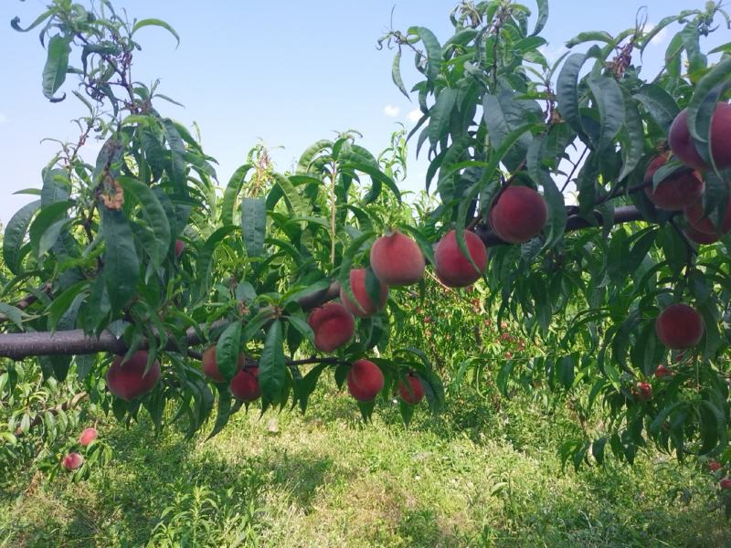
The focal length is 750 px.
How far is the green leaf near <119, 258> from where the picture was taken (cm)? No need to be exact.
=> 86 centimeters
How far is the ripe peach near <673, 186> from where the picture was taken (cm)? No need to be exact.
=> 89 centimeters
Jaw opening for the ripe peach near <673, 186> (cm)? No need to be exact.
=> 7 centimeters
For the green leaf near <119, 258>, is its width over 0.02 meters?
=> yes
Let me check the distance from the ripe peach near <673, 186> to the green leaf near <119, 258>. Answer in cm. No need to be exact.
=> 65 centimeters
